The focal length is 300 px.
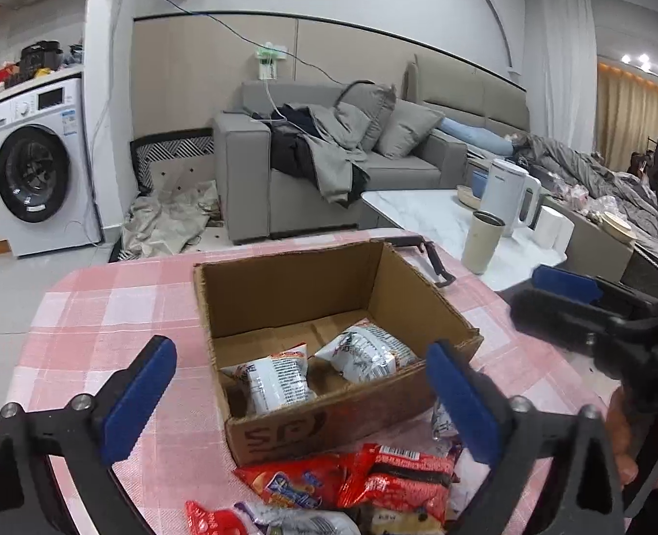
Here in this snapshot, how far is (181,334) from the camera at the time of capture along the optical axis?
0.370 metres

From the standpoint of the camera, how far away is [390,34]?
6.955 ft

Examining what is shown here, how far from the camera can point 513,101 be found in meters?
3.046

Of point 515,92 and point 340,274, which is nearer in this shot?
point 340,274

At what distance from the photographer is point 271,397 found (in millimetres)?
242

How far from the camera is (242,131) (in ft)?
4.483

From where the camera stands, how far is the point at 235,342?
1.199 feet

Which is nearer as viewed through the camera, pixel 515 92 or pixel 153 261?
pixel 153 261

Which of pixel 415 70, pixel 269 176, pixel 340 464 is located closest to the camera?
pixel 340 464

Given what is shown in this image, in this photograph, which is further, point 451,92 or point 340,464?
point 451,92

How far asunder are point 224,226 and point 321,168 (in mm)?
748

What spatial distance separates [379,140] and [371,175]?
0.514 meters

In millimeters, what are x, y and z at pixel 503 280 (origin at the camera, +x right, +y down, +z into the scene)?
(534, 45, 805)

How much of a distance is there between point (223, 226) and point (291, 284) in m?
1.663

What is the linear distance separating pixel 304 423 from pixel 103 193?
6.215 feet

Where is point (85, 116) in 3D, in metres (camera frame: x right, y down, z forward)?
(-1.316, -0.823, 1.079)

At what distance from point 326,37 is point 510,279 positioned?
229.4 cm

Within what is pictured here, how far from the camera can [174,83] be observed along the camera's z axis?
169.1cm

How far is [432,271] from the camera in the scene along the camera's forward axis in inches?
23.56

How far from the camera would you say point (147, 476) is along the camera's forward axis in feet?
0.657

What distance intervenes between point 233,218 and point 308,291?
139.4 cm

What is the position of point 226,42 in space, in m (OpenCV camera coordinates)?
(-0.722, -1.666, 1.665)

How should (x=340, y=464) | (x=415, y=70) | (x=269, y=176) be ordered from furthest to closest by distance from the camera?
(x=415, y=70)
(x=269, y=176)
(x=340, y=464)
